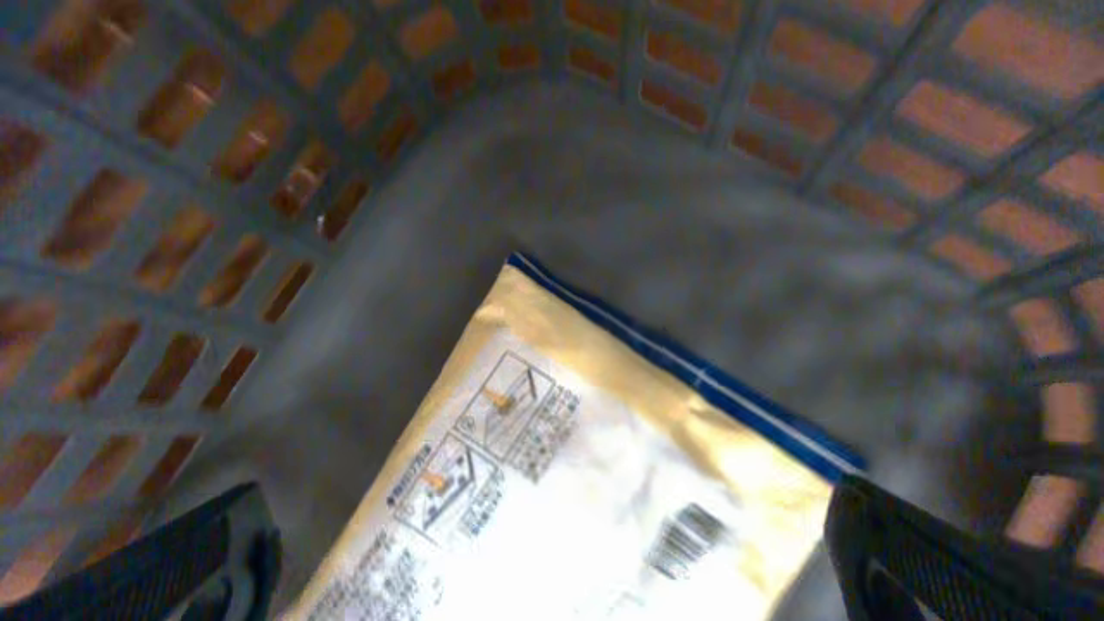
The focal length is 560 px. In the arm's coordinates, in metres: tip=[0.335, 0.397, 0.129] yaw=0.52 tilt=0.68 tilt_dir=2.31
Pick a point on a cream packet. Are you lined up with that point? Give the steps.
Cream packet: at (587, 466)
Where the gripper would land if lowered straight down: (598, 471)
Gap right in the picture ≈ -0.004 m
Gap up in the picture ≈ 0.001 m
Picture right, in the arm's axes = (cos(yaw), sin(yaw)) = (cos(0.52), sin(0.52)) = (0.868, 0.497)
Picture up, in the arm's axes = (-sin(yaw), cos(yaw)) = (-0.497, 0.868)
Move = gap right × picture right + gap up × picture up = -0.004 × (0.868, 0.497) + 0.001 × (-0.497, 0.868) = (-0.004, -0.001) m
New position = tip + move = (0.335, 0.397) + (-0.004, -0.001) = (0.331, 0.396) m
Length of the move = √((-0.004)² + (-0.001)²) = 0.004 m
Lined up (within 0.02 m)? 0.004 < 0.02, so yes
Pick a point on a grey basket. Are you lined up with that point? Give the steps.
Grey basket: at (206, 173)
Where the gripper would land if lowered straight down: (598, 471)
Gap right in the picture ≈ -0.101 m
Gap up in the picture ≈ 0.080 m
Picture right, in the arm's axes = (cos(yaw), sin(yaw)) = (cos(0.52), sin(0.52)) = (0.868, 0.497)
Picture up, in the arm's axes = (-sin(yaw), cos(yaw)) = (-0.497, 0.868)
Move = gap right × picture right + gap up × picture up = -0.101 × (0.868, 0.497) + 0.080 × (-0.497, 0.868) = (-0.127, 0.019) m
New position = tip + move = (0.335, 0.397) + (-0.127, 0.019) = (0.208, 0.416) m
Length of the move = √((-0.127)² + 0.019²) = 0.128 m
Lined up (within 0.02 m)? 0.128 ≥ 0.02, so no
